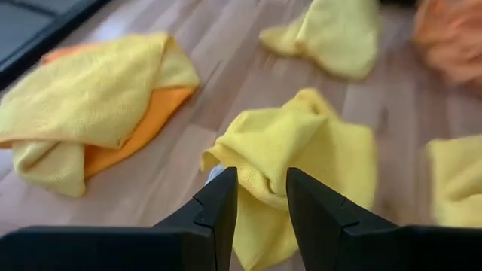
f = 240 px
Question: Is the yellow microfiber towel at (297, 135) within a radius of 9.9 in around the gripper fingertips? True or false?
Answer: true

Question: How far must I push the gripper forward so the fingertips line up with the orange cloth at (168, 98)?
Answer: 18.4 cm

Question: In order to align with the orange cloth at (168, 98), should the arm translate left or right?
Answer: left

